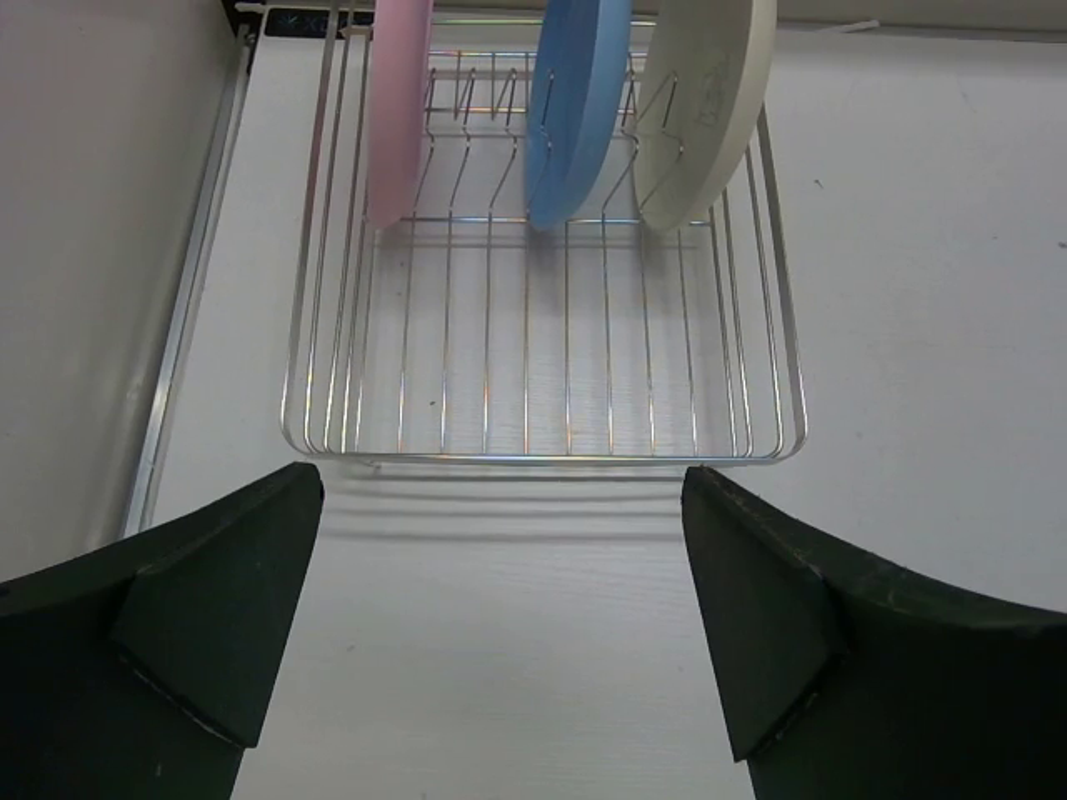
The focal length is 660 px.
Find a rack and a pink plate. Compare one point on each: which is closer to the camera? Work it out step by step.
Rack: at (460, 334), depth ≈ 51.3 cm
Pink plate: at (402, 65), depth ≈ 36.4 cm
Comparison: 36.4 < 51.3
Answer: pink plate
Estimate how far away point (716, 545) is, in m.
0.12
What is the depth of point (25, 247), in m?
0.39
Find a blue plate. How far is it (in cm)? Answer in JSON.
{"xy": [579, 74], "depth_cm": 39.4}
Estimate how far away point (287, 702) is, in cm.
43.5
